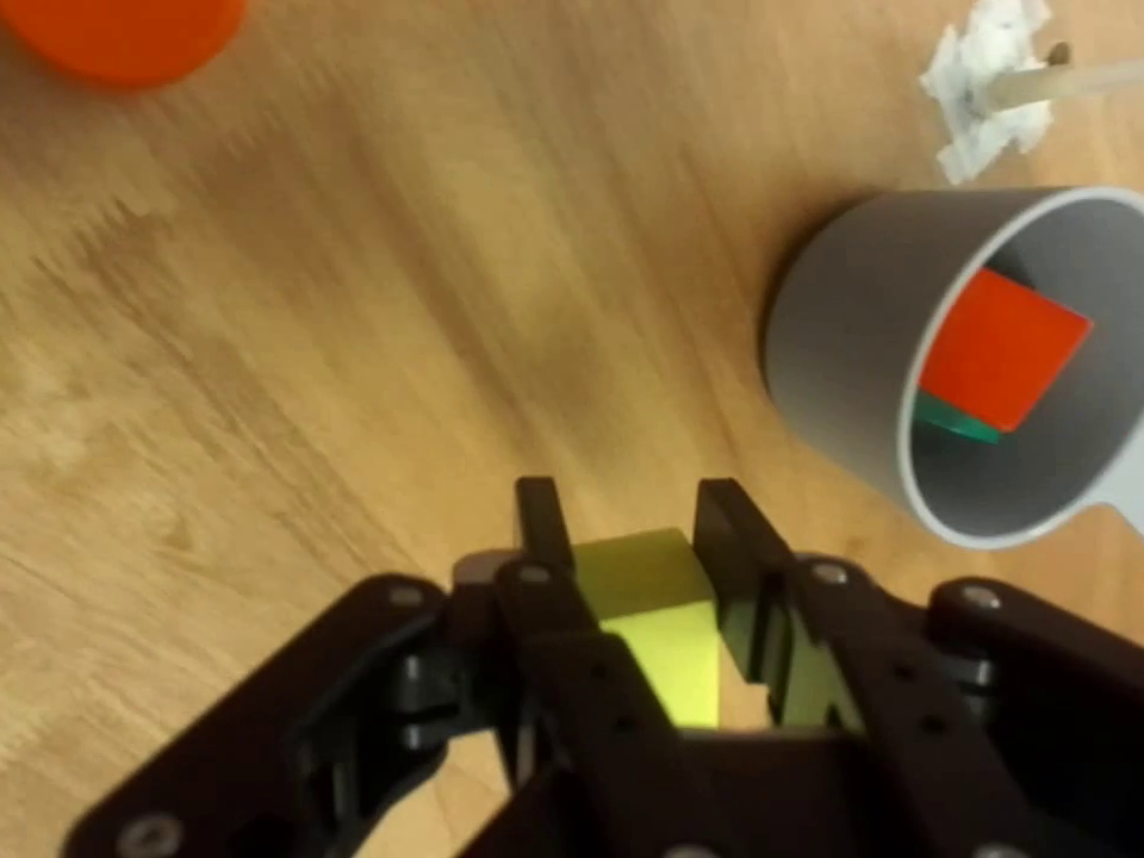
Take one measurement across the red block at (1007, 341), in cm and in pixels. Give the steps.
True size ≈ 2.9 cm
Opposite edges: (967, 414), (1035, 292)
Apparent size = sqrt((1035 - 967)^2 + (414 - 292)^2) = 140 px
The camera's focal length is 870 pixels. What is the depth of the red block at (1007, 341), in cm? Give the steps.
Depth = focal length * true size / apparent size = 870 * 2.9 / 140 = 18.0 cm
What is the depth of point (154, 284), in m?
0.180
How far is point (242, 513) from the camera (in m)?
0.204
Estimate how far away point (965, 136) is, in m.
0.242
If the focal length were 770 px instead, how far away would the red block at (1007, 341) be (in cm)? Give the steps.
Depth = focal length * true size / apparent size = 770 * 2.9 / 140 = 15.9 cm
